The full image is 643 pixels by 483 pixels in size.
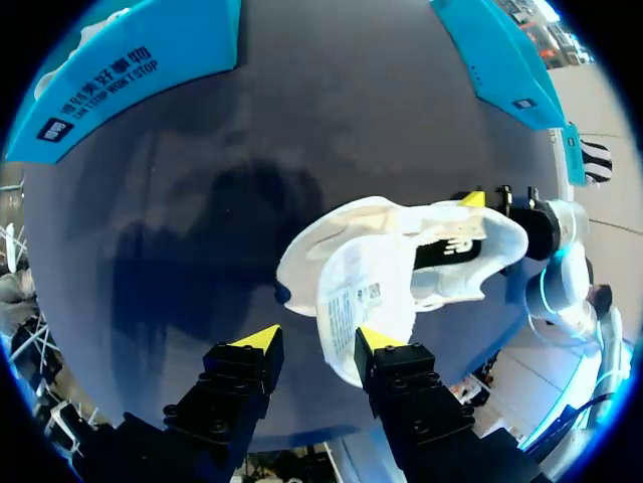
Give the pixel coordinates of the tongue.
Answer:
[358,293]

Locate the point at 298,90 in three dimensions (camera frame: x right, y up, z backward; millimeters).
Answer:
(-23, 173, -189)

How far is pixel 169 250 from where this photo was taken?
7.54 inches

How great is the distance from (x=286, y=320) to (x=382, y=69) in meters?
0.345

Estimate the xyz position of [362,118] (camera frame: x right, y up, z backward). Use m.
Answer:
(0.049, 0.148, -0.211)

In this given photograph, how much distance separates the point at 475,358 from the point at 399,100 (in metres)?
0.569

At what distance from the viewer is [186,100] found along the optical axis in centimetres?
16.1

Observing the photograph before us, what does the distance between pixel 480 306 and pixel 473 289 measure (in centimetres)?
23.2

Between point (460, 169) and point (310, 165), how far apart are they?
0.228m

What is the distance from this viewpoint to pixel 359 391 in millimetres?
287

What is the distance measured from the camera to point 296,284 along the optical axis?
0.170 meters

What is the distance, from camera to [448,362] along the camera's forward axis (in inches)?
13.12

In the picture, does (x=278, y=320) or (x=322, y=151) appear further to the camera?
(x=278, y=320)

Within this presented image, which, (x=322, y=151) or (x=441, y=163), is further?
(x=441, y=163)

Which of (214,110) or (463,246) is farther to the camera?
(463,246)

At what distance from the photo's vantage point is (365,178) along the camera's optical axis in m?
0.225

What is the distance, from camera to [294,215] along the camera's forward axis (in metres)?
0.217

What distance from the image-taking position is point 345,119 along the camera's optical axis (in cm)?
20.7
